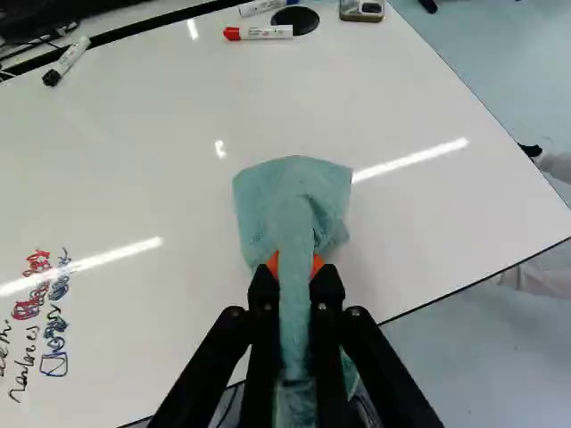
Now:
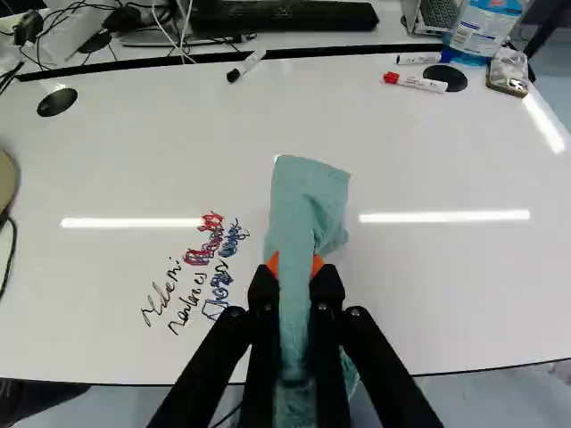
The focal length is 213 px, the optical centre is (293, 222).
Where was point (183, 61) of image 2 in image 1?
[1, 79]
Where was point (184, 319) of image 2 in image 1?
[23, 384]
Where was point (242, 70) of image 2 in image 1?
[61, 69]
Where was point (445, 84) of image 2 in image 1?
[290, 27]
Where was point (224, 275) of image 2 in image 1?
[57, 321]
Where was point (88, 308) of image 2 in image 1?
out of view
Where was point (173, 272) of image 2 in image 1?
[4, 334]
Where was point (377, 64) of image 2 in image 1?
[217, 23]
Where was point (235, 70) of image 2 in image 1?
[52, 71]
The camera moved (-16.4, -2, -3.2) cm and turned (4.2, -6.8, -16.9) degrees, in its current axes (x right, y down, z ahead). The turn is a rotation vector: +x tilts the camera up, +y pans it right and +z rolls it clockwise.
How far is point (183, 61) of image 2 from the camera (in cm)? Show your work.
Same point in image 1: (1, 79)
Lens distortion: too large to triangulate
Depth by eye ~ 48.2 cm
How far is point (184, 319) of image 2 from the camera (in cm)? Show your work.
Same point in image 1: (23, 384)
Lens distortion: too large to triangulate
Depth by eye ~ 26.2 cm
